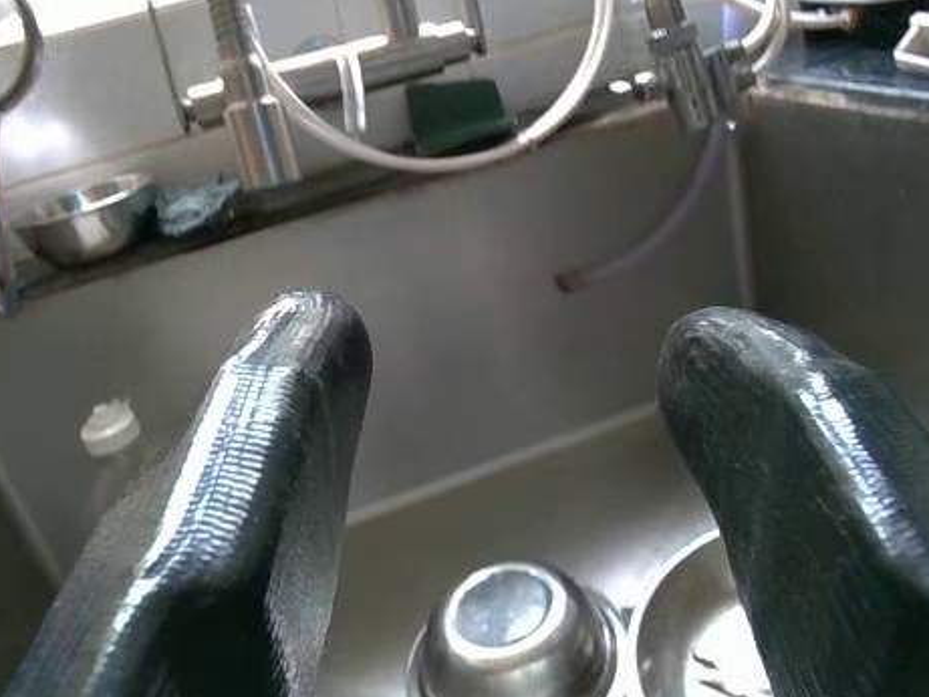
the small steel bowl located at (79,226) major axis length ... 7.5 cm
